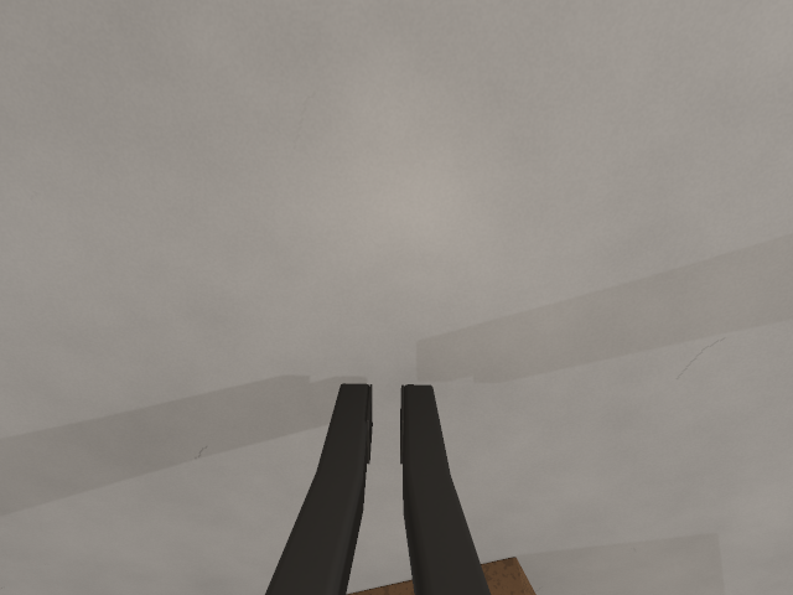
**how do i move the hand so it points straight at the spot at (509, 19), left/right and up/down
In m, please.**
0.025 m right; 0.095 m up

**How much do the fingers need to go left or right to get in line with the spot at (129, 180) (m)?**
0.061 m left

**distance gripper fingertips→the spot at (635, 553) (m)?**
0.140 m

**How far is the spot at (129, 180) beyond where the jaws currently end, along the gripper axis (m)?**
0.009 m

